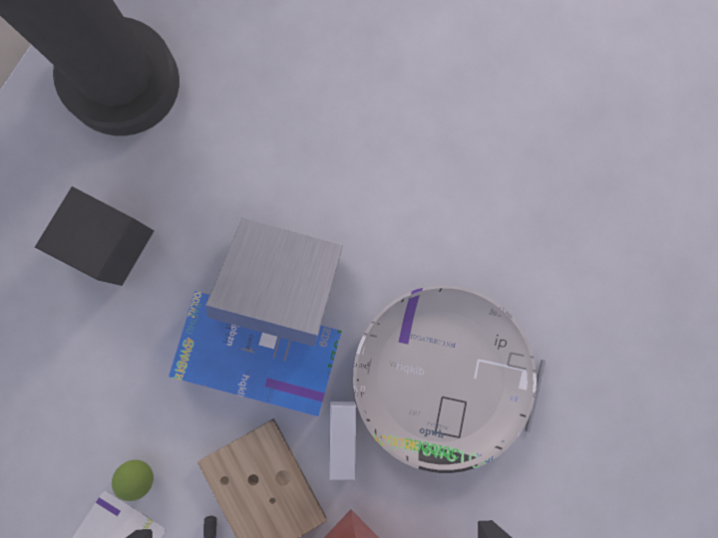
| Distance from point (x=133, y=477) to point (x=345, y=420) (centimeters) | 15.1 cm |
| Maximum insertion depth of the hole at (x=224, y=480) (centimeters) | 0.4 cm |
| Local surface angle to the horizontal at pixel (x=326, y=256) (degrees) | 25 deg |
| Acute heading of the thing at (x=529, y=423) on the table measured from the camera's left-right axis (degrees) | 75 deg |
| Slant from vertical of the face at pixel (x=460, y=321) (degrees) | 90 deg |
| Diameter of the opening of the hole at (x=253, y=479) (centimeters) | 0.8 cm |
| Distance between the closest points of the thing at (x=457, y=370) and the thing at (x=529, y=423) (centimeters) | 1.0 cm |
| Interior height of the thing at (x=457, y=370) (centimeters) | 1.5 cm |
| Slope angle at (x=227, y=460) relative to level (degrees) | 0 deg |
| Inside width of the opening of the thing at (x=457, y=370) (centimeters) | 13.4 cm |
